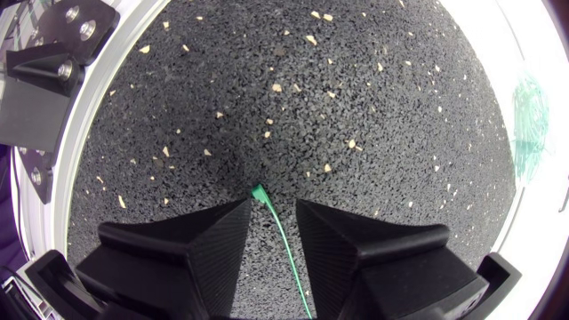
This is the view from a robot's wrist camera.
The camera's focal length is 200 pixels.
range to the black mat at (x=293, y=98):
0.114 meters.
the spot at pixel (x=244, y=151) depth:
0.115 meters.
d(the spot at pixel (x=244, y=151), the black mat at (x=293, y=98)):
0.042 meters.
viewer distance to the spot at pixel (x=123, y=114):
0.104 meters.
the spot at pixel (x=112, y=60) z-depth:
0.090 meters.
